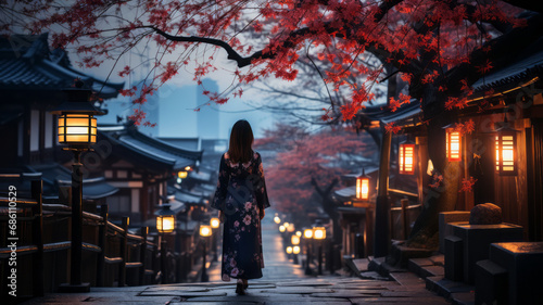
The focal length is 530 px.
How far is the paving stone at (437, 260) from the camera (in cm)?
1027.7
